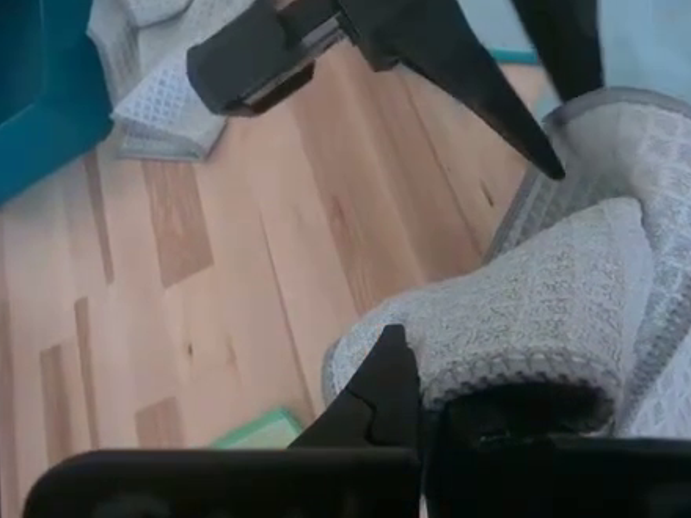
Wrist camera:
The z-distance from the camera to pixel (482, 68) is 15.7 centimetres.
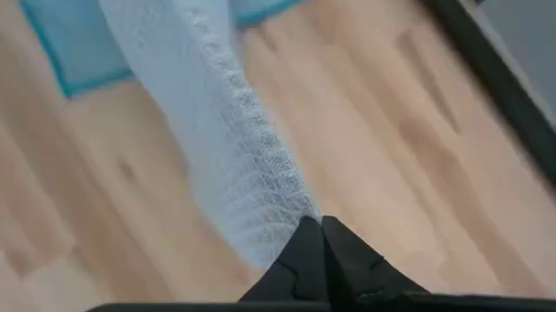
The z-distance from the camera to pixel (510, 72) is 30.9 centimetres.
